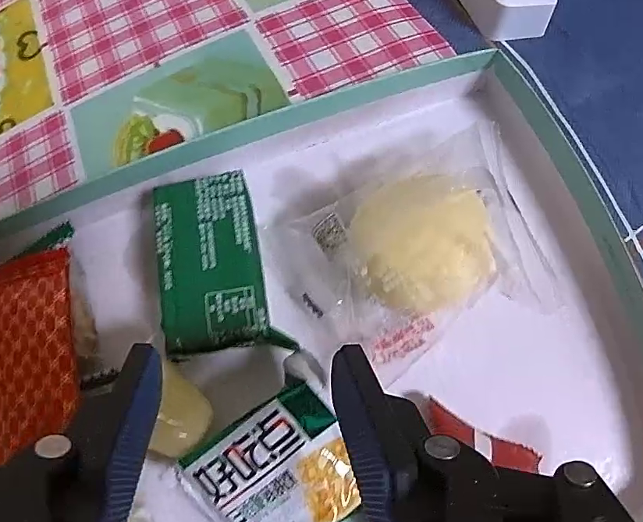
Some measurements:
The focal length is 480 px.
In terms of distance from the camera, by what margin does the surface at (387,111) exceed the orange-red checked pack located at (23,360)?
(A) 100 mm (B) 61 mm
B
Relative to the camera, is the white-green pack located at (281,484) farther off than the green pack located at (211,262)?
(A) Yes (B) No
B
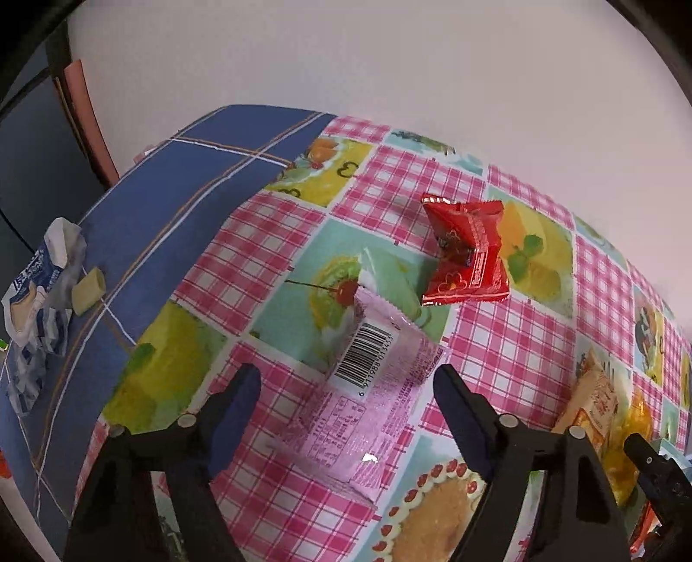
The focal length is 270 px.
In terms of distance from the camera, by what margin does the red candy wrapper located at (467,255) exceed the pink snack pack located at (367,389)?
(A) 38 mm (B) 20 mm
A
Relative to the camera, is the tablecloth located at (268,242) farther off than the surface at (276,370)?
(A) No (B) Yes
B
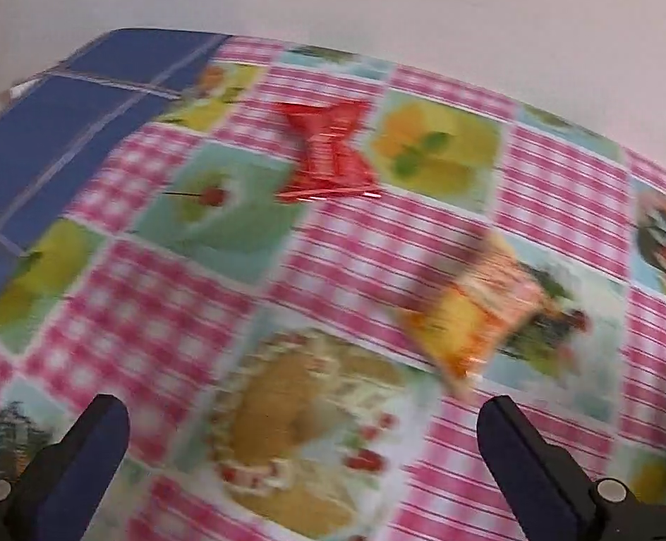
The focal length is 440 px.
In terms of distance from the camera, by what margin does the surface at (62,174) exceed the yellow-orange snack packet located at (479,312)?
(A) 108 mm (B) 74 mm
A
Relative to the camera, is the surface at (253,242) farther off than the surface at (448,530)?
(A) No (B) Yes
B
